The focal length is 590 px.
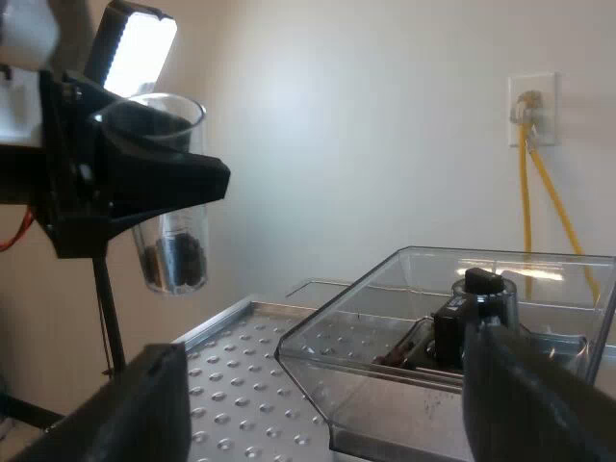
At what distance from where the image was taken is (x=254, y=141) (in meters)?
1.359

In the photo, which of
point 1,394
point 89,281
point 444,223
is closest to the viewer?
point 444,223

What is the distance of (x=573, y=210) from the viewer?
1011mm

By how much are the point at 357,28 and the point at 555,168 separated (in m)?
0.468

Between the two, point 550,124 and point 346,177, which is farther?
point 346,177

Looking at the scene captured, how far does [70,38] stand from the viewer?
1.603 meters

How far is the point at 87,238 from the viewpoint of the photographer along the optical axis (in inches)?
9.92

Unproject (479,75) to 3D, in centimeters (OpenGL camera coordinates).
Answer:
(29.2, 29.9, -106.2)

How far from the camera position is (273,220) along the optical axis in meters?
1.370

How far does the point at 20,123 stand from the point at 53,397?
2122mm

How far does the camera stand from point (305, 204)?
1.314 metres

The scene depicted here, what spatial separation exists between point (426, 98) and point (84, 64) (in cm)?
98.3

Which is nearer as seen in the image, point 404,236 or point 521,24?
point 521,24

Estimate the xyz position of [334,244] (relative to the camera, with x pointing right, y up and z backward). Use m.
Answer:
(0.039, -0.007, -1.292)

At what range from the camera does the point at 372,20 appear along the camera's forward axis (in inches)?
45.18

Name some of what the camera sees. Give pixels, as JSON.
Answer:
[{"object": "measuring glass", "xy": [173, 241]}, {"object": "bean hopper", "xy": [452, 289]}]

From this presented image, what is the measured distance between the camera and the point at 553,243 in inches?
41.48

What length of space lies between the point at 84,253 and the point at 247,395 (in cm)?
14.1
